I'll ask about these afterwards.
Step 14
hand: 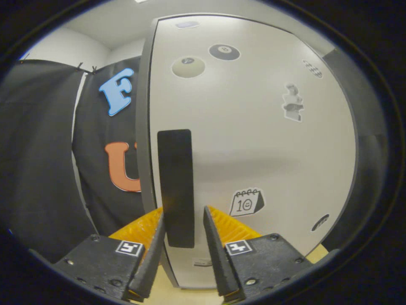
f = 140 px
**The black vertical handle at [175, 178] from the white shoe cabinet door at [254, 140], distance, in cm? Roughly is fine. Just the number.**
10

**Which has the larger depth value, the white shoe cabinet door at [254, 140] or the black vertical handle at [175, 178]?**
white shoe cabinet door

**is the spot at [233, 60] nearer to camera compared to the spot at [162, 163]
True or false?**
False.

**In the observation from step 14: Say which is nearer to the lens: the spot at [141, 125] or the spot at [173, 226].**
spot at [173, 226]

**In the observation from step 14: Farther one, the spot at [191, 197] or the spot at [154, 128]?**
spot at [154, 128]

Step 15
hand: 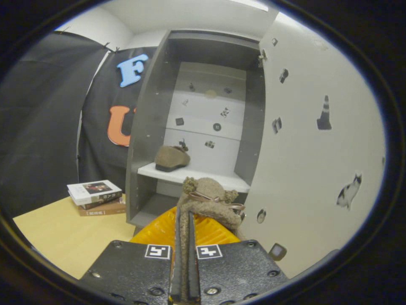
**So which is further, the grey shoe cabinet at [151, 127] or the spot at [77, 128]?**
spot at [77, 128]

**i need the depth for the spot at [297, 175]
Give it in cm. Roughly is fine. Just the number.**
18

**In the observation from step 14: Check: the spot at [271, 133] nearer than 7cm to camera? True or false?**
False.

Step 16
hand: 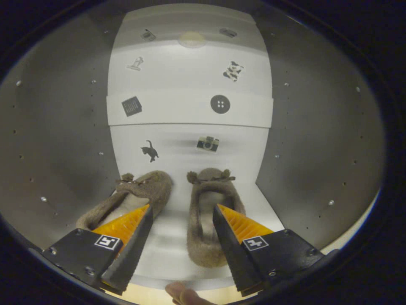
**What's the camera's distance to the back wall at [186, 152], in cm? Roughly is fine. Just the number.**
28

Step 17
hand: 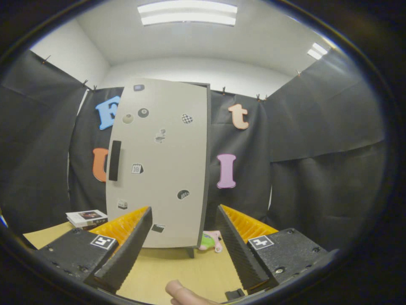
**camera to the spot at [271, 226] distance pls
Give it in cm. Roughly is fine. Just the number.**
95

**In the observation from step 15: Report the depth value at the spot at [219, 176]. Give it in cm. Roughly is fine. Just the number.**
51

